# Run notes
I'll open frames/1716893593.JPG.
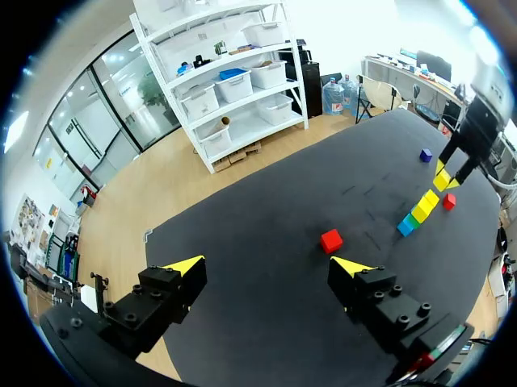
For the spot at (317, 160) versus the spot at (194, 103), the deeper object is the spot at (194, 103).
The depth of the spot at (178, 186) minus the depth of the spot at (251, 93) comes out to 37.2 cm.
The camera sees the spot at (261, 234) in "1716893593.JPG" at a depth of 34.2 cm.
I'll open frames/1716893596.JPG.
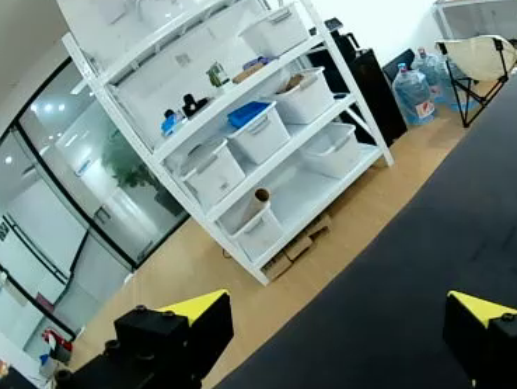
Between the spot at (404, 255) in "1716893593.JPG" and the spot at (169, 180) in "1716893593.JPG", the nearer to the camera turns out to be the spot at (404, 255) in "1716893593.JPG".
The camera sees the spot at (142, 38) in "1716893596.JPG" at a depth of 140.6 cm.
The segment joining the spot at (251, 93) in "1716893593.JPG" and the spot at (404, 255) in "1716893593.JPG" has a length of 143.9 cm.
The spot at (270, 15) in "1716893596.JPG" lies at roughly 125.8 cm from the camera.
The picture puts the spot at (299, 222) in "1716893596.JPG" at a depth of 164.1 cm.
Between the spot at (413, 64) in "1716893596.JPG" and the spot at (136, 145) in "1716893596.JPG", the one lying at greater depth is the spot at (413, 64) in "1716893596.JPG".
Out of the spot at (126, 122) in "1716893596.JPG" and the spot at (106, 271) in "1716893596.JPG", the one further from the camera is the spot at (106, 271) in "1716893596.JPG".
